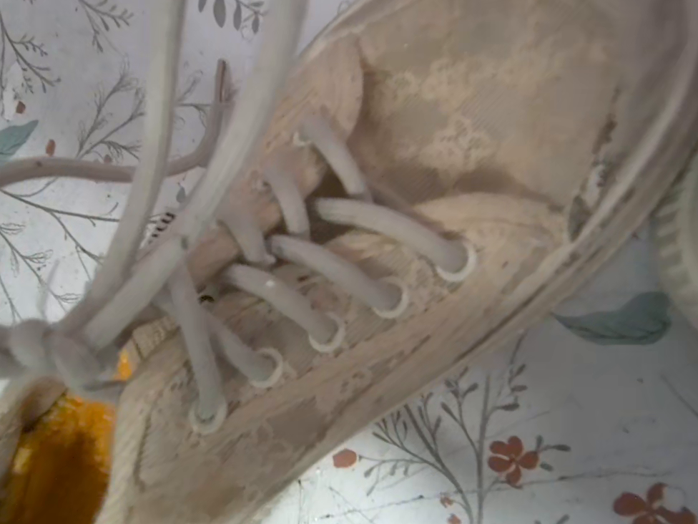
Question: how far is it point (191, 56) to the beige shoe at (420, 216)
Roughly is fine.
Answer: Approx. 13 centimeters.

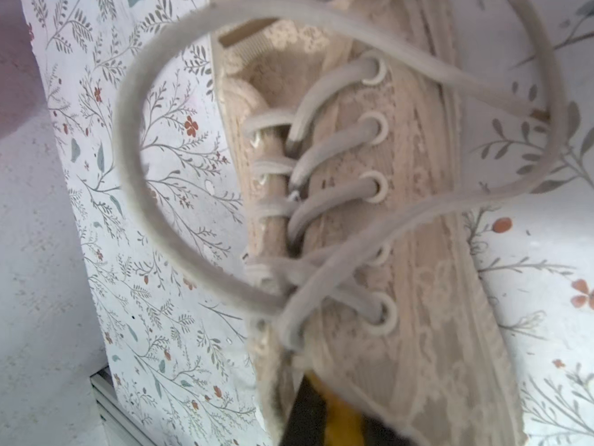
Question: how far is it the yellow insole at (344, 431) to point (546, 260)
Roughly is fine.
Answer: Approx. 10 centimeters.

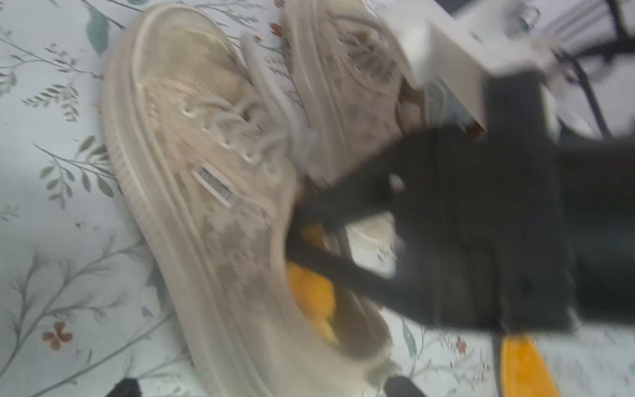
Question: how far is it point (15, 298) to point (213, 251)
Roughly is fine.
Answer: Approx. 10 centimeters.

